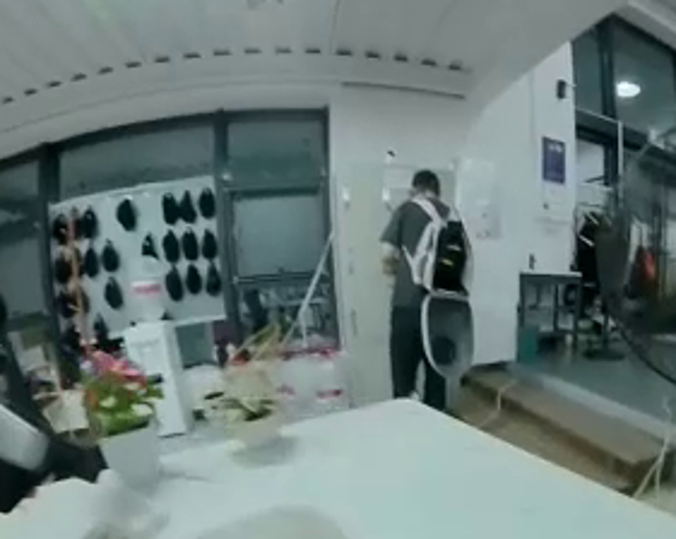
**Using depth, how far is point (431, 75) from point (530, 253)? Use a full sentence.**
Taking depth into account, point (431, 75) and point (530, 253) are 1.87 metres apart.

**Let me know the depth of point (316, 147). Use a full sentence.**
Point (316, 147) lies at roughly 3.59 metres from the camera.

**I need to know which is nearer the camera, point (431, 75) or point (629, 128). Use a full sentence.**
Between point (629, 128) and point (431, 75), the nearer to the camera turns out to be point (431, 75).

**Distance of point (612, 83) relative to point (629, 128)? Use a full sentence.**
Taking depth into account, point (629, 128) and point (612, 83) are 0.64 metres apart.

